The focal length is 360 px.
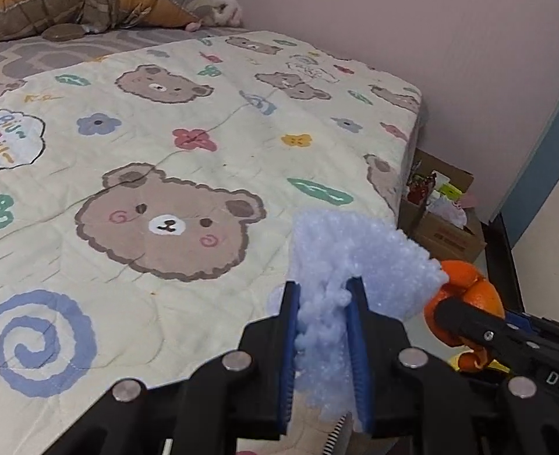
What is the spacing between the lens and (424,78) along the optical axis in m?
1.510

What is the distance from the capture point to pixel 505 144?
1496 mm

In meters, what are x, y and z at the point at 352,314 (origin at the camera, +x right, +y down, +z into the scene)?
(0.019, 0.023, 0.091)

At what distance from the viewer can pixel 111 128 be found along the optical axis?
1.814 ft

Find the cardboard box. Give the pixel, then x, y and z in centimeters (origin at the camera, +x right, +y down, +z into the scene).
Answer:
(442,215), at (62.4, -4.1, 128.1)

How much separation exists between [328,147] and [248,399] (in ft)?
2.152

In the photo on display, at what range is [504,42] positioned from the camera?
125.2 cm

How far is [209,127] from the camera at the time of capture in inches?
25.28

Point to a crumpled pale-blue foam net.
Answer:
(349,255)

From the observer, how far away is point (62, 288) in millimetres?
303

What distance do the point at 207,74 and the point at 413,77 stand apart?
43.58 inches

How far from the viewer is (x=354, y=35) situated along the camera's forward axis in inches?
60.49

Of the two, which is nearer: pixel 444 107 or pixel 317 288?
pixel 317 288

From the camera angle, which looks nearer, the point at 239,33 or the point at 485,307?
the point at 485,307

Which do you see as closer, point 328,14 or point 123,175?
point 123,175

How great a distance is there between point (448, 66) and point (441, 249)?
87.2cm

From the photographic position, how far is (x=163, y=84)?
29.89 inches

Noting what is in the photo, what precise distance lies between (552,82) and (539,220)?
0.701m

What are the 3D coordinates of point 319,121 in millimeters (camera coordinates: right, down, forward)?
(87, -236, 775)
